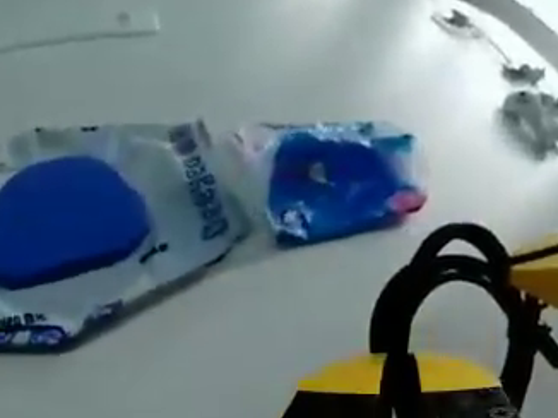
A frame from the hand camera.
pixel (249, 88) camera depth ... 13 inches.
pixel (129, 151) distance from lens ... 9 inches.
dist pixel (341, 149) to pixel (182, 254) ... 5 inches.
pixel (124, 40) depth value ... 12 inches.
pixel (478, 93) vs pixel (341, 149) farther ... Pixel (478, 93).
